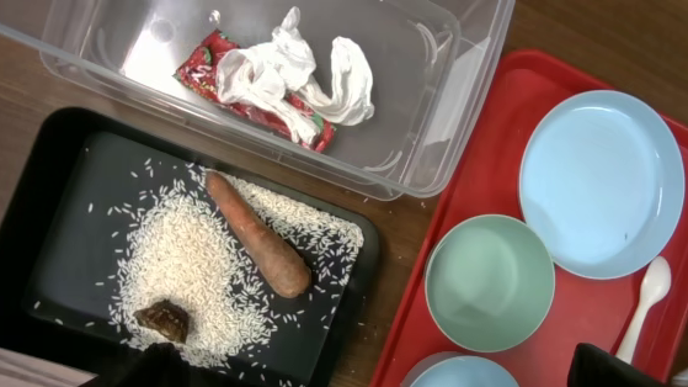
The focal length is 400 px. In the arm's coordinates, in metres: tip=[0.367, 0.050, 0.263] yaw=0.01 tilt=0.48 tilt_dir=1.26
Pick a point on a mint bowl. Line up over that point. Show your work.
Mint bowl: at (489, 282)
Where the gripper would land: (328, 259)
Gap right in the picture ≈ 0.155 m
Gap up in the picture ≈ -0.023 m
Picture right, in the arm's axes = (cos(yaw), sin(yaw)) = (cos(0.01), sin(0.01)) = (1.000, 0.010)
Picture up, in the arm's axes = (-sin(yaw), cos(yaw)) = (-0.010, 1.000)
Move = gap right * picture right + gap up * picture up = 0.155 * (1.000, 0.010) + (-0.023) * (-0.010, 1.000) = (0.155, -0.021) m
Target = tip + move = (0.367, 0.050) + (0.155, -0.021) = (0.522, 0.029) m
Distance to move = sqrt(0.155^2 + (-0.021)^2) = 0.156 m
Lined up to begin with (within 0.02 m)? 0.156 >= 0.02, so no
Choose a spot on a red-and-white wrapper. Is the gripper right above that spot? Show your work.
Red-and-white wrapper: at (212, 62)
Where the gripper would land: (328, 259)
Gap right in the picture ≈ -0.098 m
Gap up in the picture ≈ 0.164 m
Picture right, in the arm's axes = (cos(yaw), sin(yaw)) = (cos(0.01), sin(0.01)) = (1.000, 0.010)
Picture up, in the arm's axes = (-sin(yaw), cos(yaw)) = (-0.010, 1.000)
Move = gap right * picture right + gap up * picture up = -0.098 * (1.000, 0.010) + 0.164 * (-0.010, 1.000) = (-0.100, 0.163) m
Target = tip + move = (0.367, 0.050) + (-0.100, 0.163) = (0.267, 0.213) m
Distance to move = sqrt((-0.100)^2 + 0.163^2) = 0.191 m
Lined up (within 0.02 m)? 0.191 >= 0.02, so no
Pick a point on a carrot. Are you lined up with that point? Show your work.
Carrot: at (257, 234)
Where the gripper would land: (328, 259)
Gap right in the picture ≈ -0.060 m
Gap up in the picture ≈ 0.023 m
Picture right, in the arm's axes = (cos(yaw), sin(yaw)) = (cos(0.01), sin(0.01)) = (1.000, 0.010)
Picture up, in the arm's axes = (-sin(yaw), cos(yaw)) = (-0.010, 1.000)
Move = gap right * picture right + gap up * picture up = -0.060 * (1.000, 0.010) + 0.023 * (-0.010, 1.000) = (-0.060, 0.022) m
Target = tip + move = (0.367, 0.050) + (-0.060, 0.022) = (0.307, 0.072) m
Distance to move = sqrt((-0.060)^2 + 0.022^2) = 0.064 m
Lined up (within 0.02 m)? 0.064 >= 0.02, so no
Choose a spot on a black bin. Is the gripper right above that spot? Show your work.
Black bin: at (58, 148)
Where the gripper would land: (328, 259)
Gap right in the picture ≈ -0.215 m
Gap up in the picture ≈ 0.089 m
Picture right, in the arm's axes = (cos(yaw), sin(yaw)) = (cos(0.01), sin(0.01)) = (1.000, 0.010)
Picture up, in the arm's axes = (-sin(yaw), cos(yaw)) = (-0.010, 1.000)
Move = gap right * picture right + gap up * picture up = -0.215 * (1.000, 0.010) + 0.089 * (-0.010, 1.000) = (-0.216, 0.087) m
Target = tip + move = (0.367, 0.050) + (-0.216, 0.087) = (0.151, 0.137) m
Distance to move = sqrt((-0.216)^2 + 0.087^2) = 0.233 m
Lined up (within 0.02 m)? 0.233 >= 0.02, so no
